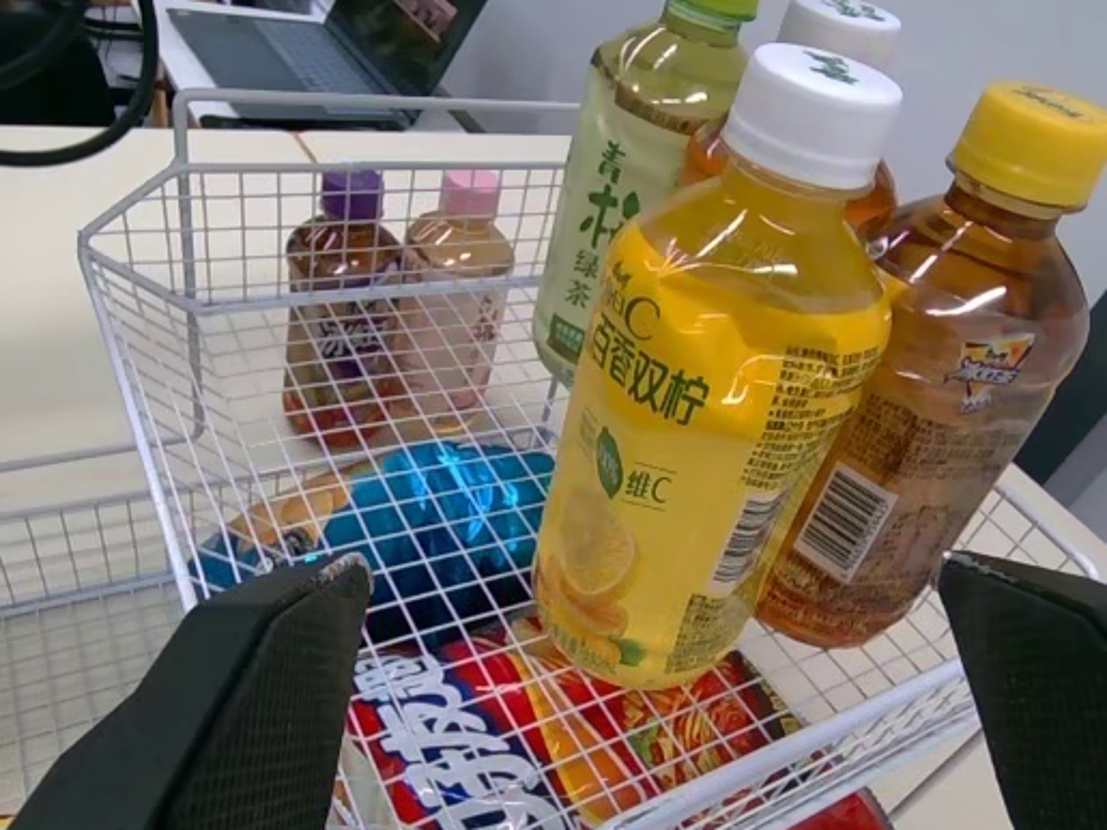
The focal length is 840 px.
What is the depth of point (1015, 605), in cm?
8.7
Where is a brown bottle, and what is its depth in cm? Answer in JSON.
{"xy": [957, 390], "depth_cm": 21.1}
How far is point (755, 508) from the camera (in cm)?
18.4
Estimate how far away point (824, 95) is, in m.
0.147
